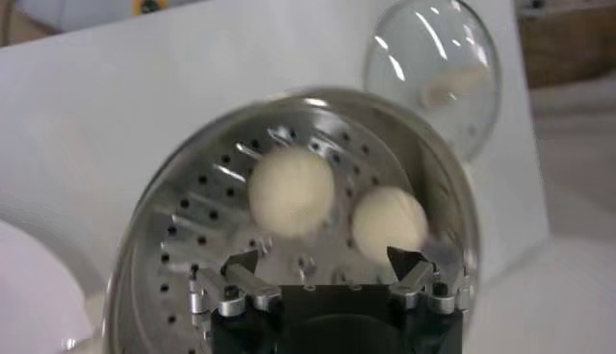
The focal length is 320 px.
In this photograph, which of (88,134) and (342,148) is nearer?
(342,148)

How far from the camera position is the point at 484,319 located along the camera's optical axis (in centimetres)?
56.4

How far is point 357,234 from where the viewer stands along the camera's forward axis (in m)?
0.304

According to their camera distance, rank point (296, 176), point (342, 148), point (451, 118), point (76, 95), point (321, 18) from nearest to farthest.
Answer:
point (296, 176)
point (342, 148)
point (76, 95)
point (321, 18)
point (451, 118)

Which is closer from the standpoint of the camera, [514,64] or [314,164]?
[314,164]

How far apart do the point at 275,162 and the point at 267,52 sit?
9.07 inches

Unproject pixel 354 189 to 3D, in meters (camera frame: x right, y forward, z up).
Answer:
(0.043, 0.311, -0.007)

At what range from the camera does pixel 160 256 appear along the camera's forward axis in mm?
245

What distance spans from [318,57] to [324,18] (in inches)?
2.16

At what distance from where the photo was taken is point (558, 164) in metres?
0.976

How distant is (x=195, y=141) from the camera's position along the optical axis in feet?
0.662

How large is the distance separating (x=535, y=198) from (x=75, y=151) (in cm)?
79.9

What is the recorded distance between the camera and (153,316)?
0.246 meters

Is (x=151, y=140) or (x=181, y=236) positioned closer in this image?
(x=181, y=236)

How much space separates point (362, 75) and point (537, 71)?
911 millimetres

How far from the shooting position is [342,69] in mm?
460

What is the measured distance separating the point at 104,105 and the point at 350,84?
317mm

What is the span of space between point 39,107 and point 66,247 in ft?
0.502

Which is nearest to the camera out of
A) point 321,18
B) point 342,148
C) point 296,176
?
point 296,176

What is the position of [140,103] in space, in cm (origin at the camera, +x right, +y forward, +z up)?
(-19.7, 36.4, 9.2)

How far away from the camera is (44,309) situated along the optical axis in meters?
0.332

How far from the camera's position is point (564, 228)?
0.706 metres

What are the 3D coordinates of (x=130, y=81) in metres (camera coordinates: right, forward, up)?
(-0.205, 0.358, 0.116)
